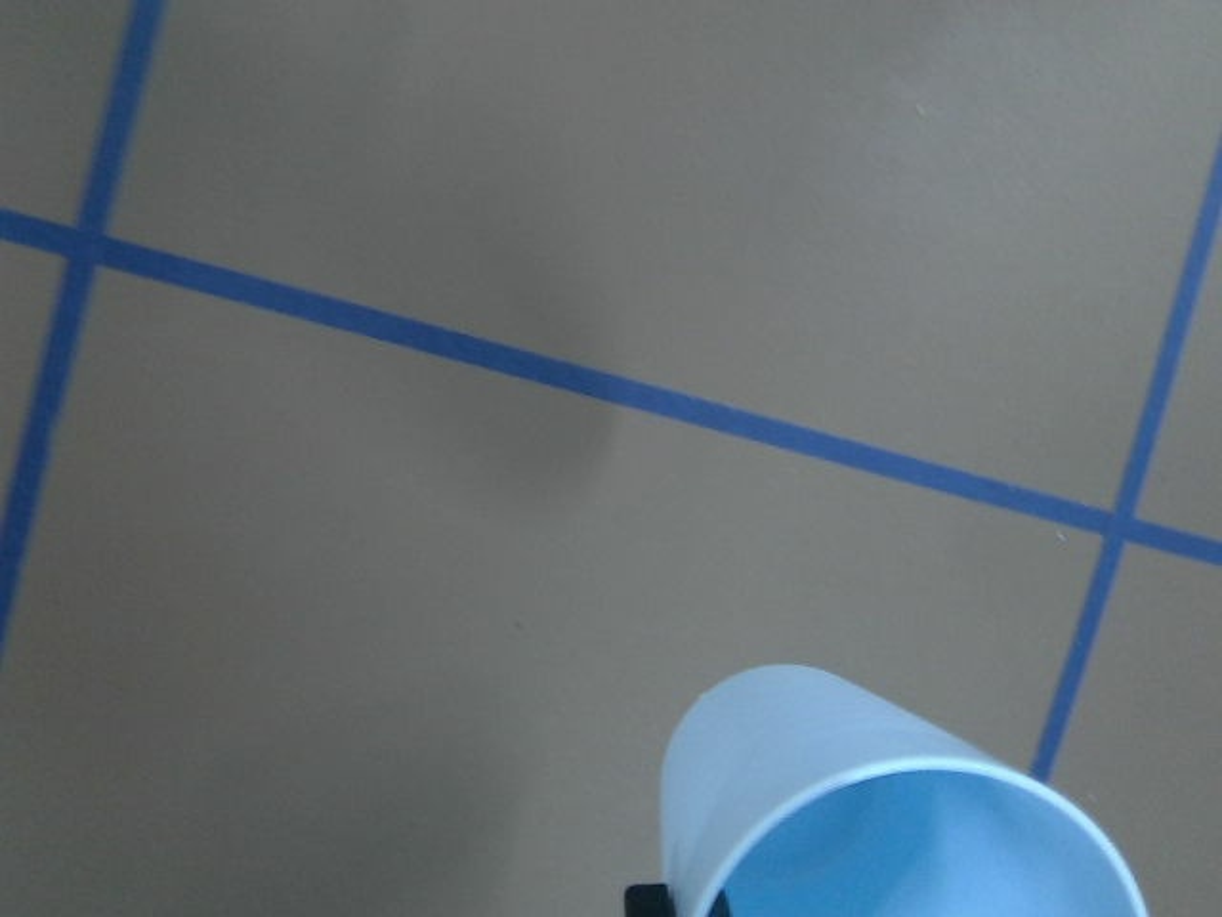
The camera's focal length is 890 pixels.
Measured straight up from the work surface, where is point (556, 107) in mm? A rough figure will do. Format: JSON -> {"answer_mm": 0}
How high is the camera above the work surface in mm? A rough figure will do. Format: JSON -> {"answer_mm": 322}
